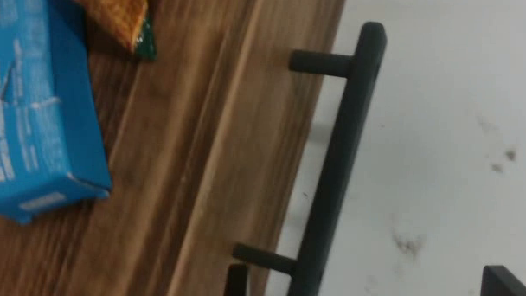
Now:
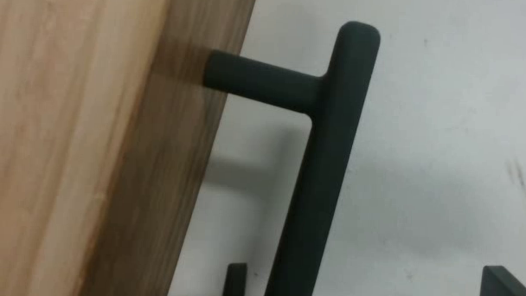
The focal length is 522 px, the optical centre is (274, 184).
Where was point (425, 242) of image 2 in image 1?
out of view
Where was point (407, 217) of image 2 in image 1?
out of view
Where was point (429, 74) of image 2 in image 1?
out of view
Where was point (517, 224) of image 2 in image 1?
out of view
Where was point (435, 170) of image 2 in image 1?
out of view
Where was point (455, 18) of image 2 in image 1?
out of view
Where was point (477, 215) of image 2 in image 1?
out of view
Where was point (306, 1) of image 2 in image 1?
out of view
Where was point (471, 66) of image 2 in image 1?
out of view
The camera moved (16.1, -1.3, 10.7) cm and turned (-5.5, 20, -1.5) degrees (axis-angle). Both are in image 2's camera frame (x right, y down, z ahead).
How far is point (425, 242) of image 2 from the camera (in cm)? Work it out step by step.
In image 1: out of view, so can't triangulate
Estimated depth ≈ 24.5 cm
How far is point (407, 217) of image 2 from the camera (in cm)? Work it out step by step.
In image 1: out of view, so can't triangulate
Estimated depth ≈ 24.7 cm
